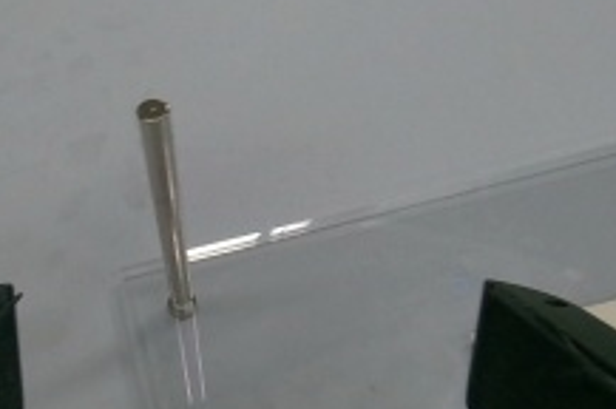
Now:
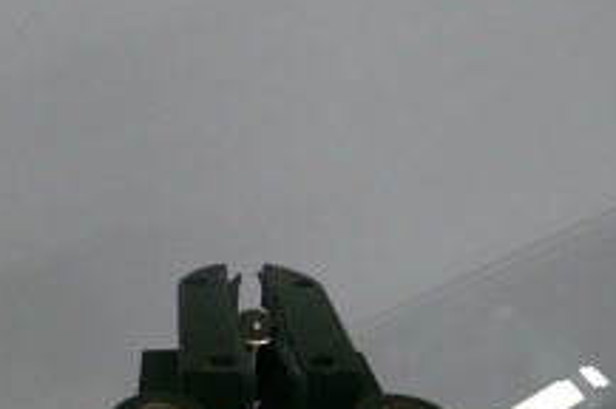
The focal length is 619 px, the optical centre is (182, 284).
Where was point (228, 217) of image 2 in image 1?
[555, 25]
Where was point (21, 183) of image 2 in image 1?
[393, 14]
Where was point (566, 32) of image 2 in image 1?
out of view
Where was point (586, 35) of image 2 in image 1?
out of view
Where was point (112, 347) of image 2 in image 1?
[493, 96]
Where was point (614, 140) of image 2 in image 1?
out of view
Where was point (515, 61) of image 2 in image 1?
out of view
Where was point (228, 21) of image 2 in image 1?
out of view
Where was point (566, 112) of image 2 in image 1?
out of view
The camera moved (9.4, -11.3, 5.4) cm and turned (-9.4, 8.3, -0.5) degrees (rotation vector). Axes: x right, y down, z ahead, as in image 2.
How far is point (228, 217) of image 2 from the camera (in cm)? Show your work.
Match in image 1: (555, 25)
Lens distortion: small
With the camera's turn undone = (555, 25) rotated by (9.4, -8.3, 0.5) degrees = (469, -76)
Disparity in y = -76 - 217 = -293 px
Pixels from centre = -76 - 284 = -360 px
Depth = (focal length * move down - pixels from centre * move ahead) / disparity = (619 * (-11.3) - (-360) * 5.4) / (-293) = (-6994.7 - (-1944)) / (-293) = -5050.7 / (-293) = 17.2 cm
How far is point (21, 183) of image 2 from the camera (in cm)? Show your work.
Match in image 1: (393, 14)
Lens distortion: small
With the camera's turn undone = (393, 14) rotated by (9.4, -8.3, 0.5) degrees = (314, -102)
Disparity in x = 314 - 21 = 293 px
Pixels from centre = 314 - 182 = 132 px
Depth = (focal length * move right - pixels from centre * move ahead) / disparity = (619 * 9.4 - 132 * 5.4) / 293 = (5818.6 - 712.8) / 293 = 5105.8 / 293 = 17.4 cm
